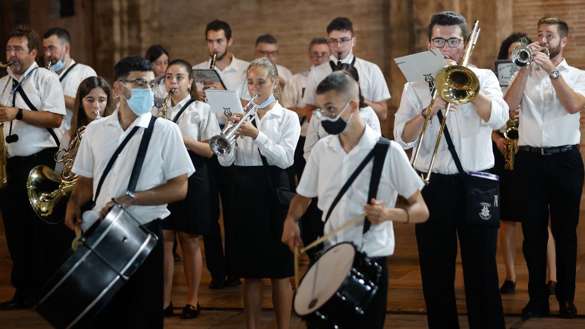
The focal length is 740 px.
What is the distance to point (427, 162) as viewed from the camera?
168 inches

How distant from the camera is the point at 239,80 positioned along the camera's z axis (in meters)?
7.18

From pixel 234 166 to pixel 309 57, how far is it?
400 centimetres

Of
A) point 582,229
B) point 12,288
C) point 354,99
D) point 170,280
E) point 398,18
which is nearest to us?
point 354,99

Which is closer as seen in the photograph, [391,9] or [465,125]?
[465,125]

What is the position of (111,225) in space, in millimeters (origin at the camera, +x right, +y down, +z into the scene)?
(-841, 283, 3439)

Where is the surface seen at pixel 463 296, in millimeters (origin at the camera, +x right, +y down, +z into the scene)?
(1335, 1032, 5789)

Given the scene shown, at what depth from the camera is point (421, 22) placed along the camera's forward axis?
9.52 m

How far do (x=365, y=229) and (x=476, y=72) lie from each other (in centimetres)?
143

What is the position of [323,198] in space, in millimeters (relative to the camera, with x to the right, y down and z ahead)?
(149, 159, 3502)

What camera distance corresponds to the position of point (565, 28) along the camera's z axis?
5.30 m

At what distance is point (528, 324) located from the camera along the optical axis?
498 cm

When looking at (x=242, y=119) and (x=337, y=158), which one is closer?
(x=337, y=158)

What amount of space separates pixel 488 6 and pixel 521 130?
14.1ft

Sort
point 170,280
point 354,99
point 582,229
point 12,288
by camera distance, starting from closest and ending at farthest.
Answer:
point 354,99 < point 170,280 < point 12,288 < point 582,229

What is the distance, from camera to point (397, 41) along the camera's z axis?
32.6ft

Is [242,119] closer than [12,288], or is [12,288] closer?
[242,119]

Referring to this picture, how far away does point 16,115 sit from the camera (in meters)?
5.82

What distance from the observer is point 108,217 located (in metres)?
3.44

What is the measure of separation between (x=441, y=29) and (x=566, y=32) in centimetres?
158

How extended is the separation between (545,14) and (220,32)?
14.9ft

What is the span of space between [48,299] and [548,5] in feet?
25.9

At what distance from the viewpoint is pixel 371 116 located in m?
5.82
